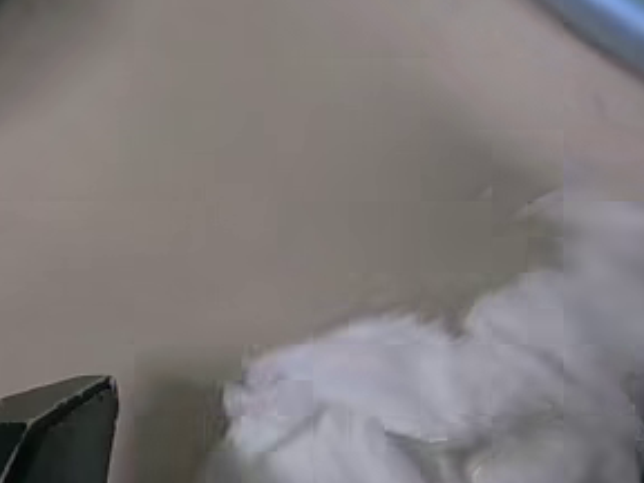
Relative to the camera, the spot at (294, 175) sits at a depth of 0.121 meters.
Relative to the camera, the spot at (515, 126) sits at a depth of 0.126 meters.
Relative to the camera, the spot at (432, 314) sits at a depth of 0.116 meters.
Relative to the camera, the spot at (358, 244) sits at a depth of 0.119 meters.
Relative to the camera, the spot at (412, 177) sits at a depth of 0.123 meters.
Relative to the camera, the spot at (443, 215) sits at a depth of 0.121 meters.
